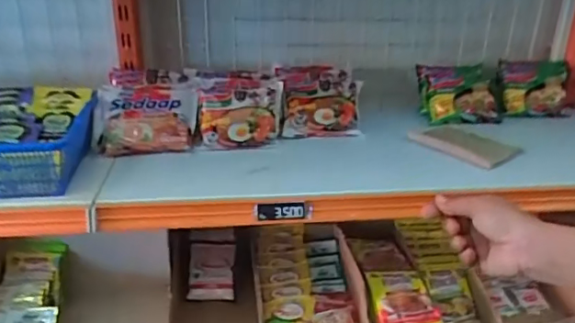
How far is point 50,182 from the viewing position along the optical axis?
702 millimetres

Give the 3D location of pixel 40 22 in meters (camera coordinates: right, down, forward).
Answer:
(-0.472, -0.266, 0.988)

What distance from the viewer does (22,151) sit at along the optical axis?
26.09 inches

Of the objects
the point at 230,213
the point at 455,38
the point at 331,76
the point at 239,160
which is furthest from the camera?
the point at 455,38

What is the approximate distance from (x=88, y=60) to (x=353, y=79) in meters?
0.536

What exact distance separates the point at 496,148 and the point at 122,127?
2.139ft

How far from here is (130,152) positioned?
2.754 ft

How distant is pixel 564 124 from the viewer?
103.4 centimetres

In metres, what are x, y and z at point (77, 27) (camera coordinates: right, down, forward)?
(-0.408, -0.260, 1.004)

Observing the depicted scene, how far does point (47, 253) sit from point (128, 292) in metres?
0.175

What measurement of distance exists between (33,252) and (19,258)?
1.15 inches

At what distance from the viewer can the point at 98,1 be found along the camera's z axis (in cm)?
96.7

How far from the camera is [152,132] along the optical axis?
837 mm

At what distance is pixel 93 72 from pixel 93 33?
83 millimetres

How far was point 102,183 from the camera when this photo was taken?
88.4cm

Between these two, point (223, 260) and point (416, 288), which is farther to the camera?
point (223, 260)

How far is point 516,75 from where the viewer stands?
1.063 m

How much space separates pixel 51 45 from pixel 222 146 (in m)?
0.435

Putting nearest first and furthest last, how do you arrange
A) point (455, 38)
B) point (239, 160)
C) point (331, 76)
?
1. point (239, 160)
2. point (331, 76)
3. point (455, 38)

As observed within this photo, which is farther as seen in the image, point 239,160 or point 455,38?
point 455,38

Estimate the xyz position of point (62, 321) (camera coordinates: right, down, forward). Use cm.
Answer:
(-44.4, 31.5, 101.7)

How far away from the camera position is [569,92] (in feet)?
3.527

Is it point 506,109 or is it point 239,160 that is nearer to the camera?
point 239,160
